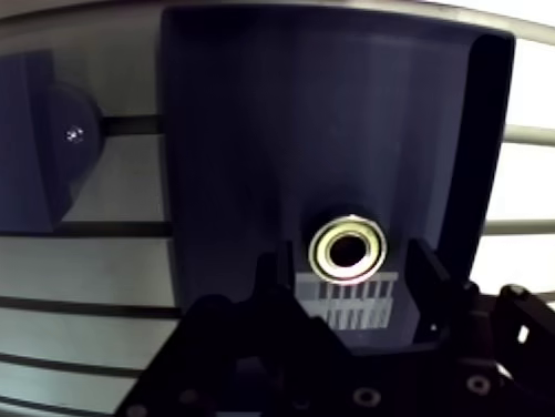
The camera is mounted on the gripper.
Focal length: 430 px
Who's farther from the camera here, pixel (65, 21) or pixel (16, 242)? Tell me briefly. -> Of the two, pixel (65, 21) and pixel (16, 242), the farther is pixel (16, 242).
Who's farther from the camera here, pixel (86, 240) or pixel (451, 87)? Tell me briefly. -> Of the two, pixel (86, 240) and pixel (451, 87), the farther is pixel (86, 240).
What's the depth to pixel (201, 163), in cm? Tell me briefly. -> Along the camera's viewing axis, pixel (201, 163) is 17.3 centimeters out.
